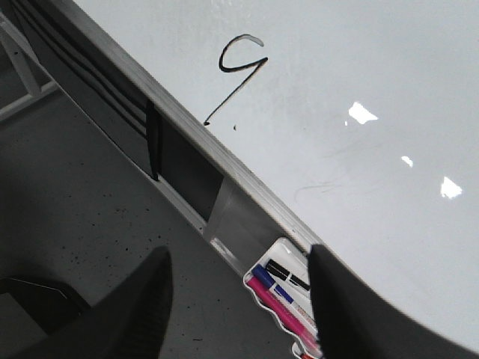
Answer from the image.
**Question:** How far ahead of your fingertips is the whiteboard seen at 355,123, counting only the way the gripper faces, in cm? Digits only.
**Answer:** 21.1

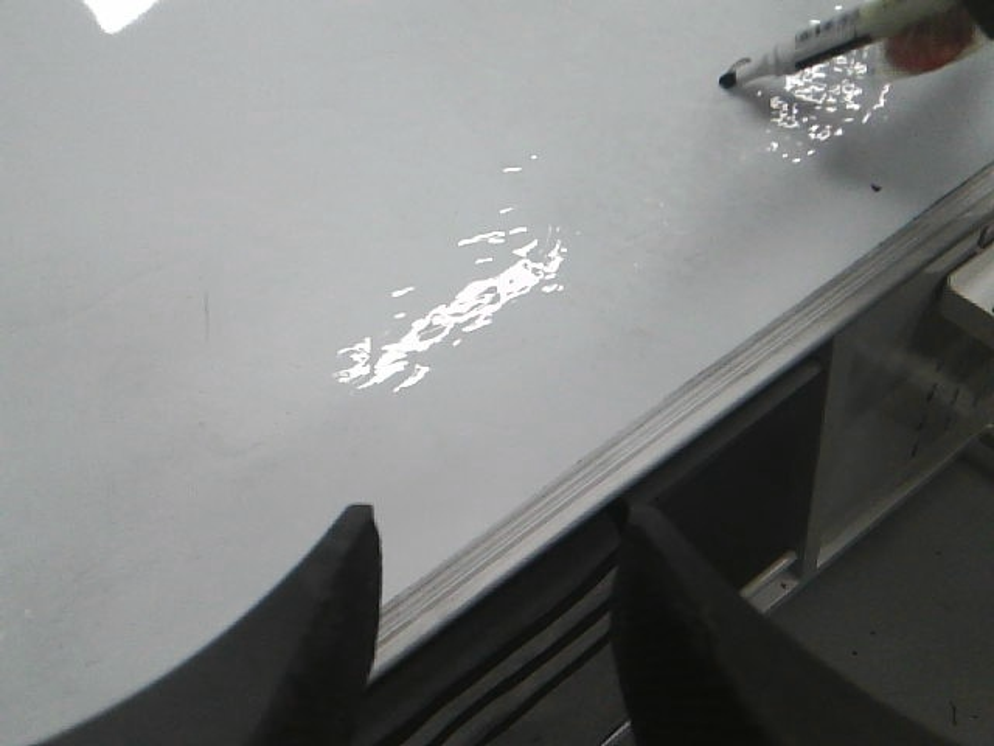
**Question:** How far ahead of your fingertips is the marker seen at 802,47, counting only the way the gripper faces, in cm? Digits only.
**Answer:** 21.7

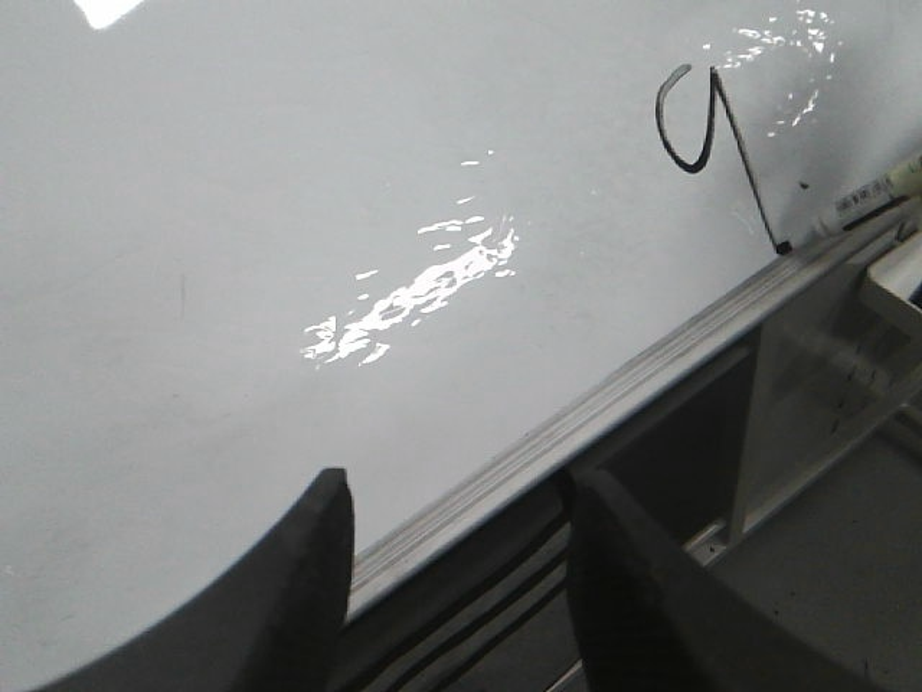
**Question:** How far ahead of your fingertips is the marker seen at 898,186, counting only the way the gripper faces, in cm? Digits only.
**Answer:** 19.3

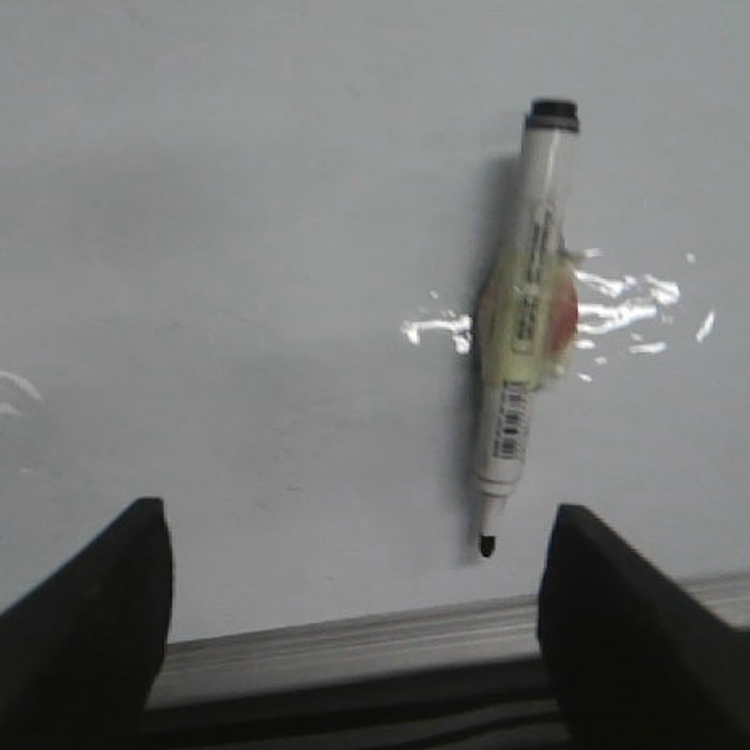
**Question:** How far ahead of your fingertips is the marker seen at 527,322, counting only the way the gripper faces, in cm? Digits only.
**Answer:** 11.3

